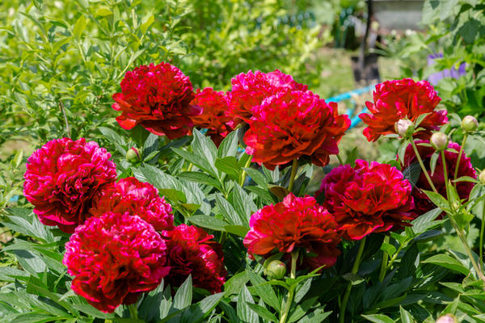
The estimated width of the crimson peony bloom at pixel <115, 260> is 12.6cm.
From the image, the width of the peony stem at pixel <456, 224> is estimated at 0.8cm.
Of the peony stem at pixel <456, 224> and the crimson peony bloom at pixel <115, 260>, nearest the camera position is the crimson peony bloom.
Width-wise, the plant stalk at pixel <423, 165> comes in at 0.4cm.
Judging by eye, the green leaf at pixel <447, 263> is 115.5cm from the camera.
